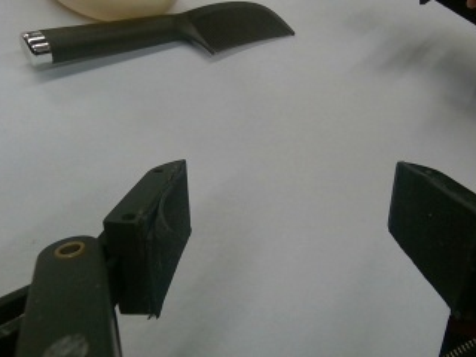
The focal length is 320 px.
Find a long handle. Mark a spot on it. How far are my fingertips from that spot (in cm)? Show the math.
Where the fingertips would meet: pixel (286, 184), depth ~ 11.2 cm
Long handle: pixel (61, 45), depth ~ 18.9 cm
Forward = object depth - fingertip depth = 18.9 - 11.2 = 7.7 cm
Right of the fingertips ~ -12.5 cm
Down from the fingertips ~ -8.1 cm
Straight-line distance = sqrt(forward**2 + right**2 + down**2) = sqrt(7.7**2 + (-12.5)**2 + (-8.1)**2) = 16.8 cm
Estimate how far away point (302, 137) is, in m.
0.232
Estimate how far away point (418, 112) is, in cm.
29.9
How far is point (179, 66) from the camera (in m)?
0.234
